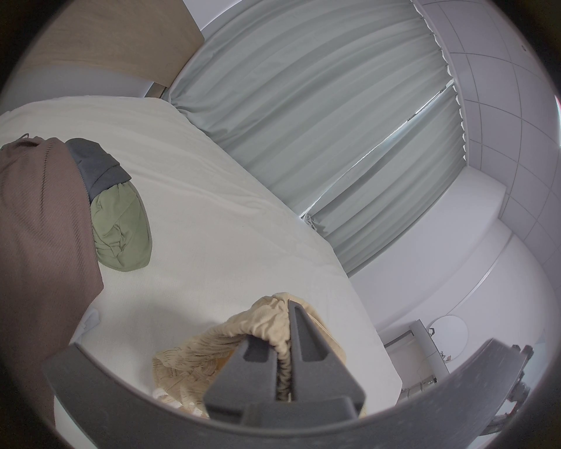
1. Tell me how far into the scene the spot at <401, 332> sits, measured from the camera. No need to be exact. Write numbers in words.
one hundred fifty-two centimetres
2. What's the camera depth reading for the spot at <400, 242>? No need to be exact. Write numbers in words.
one hundred seventy-four centimetres
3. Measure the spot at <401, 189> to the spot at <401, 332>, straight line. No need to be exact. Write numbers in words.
one hundred ninety-nine centimetres
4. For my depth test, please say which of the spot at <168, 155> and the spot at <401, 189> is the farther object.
the spot at <401, 189>
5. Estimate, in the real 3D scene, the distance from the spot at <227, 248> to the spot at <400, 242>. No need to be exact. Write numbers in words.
two hundred twenty-six centimetres
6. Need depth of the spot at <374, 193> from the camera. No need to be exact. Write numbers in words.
one hundred thirty-two centimetres
